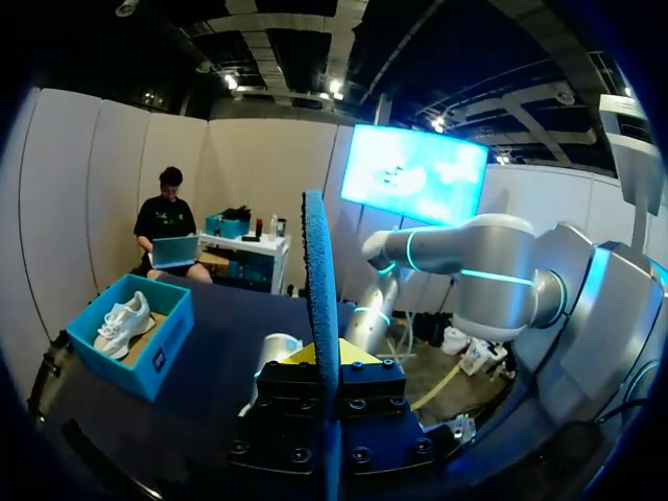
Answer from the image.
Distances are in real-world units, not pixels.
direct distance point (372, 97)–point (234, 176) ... 13.8 ft.
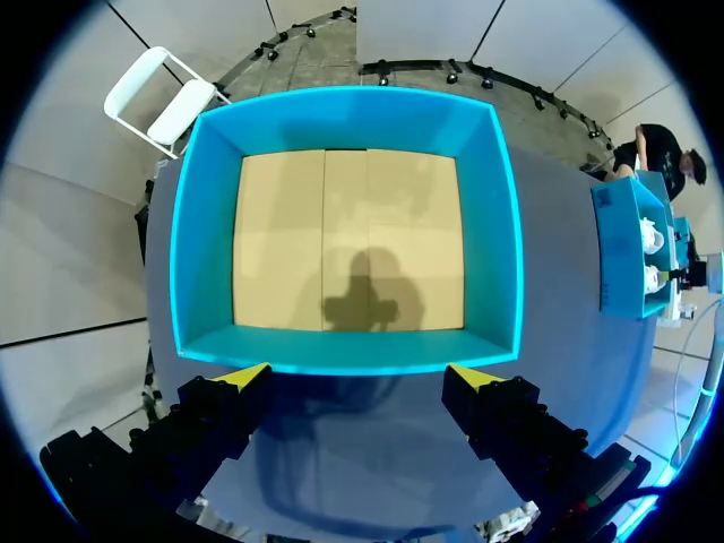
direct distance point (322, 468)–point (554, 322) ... 1.7 ft.
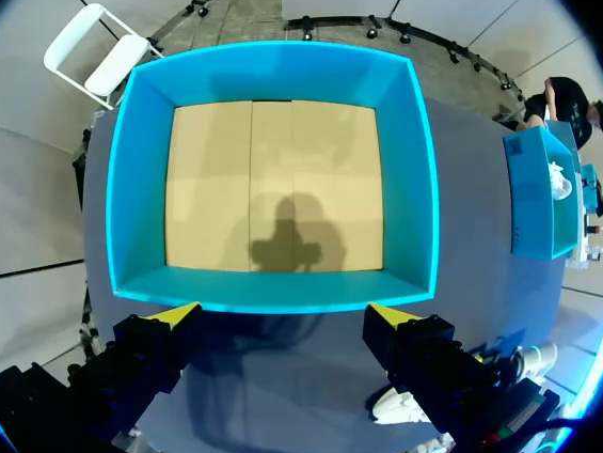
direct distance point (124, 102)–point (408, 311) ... 1.8 ft.
